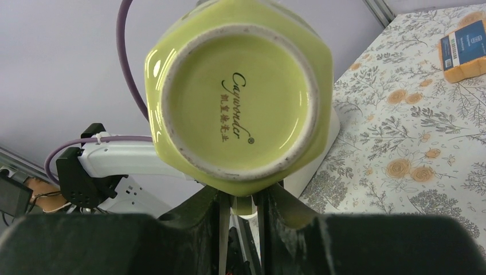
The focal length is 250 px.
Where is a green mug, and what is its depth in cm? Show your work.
Pixel: (238, 63)
Endpoints: (147, 98), (331, 98)
Apparent span = 331 - 147 = 184 px
True span ~ 5.9 cm
Distance = focal length * true span / apparent span = 250 * 5.9 / 184 = 8.0 cm
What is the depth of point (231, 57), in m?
0.07
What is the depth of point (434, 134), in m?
0.41
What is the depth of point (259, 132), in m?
0.08
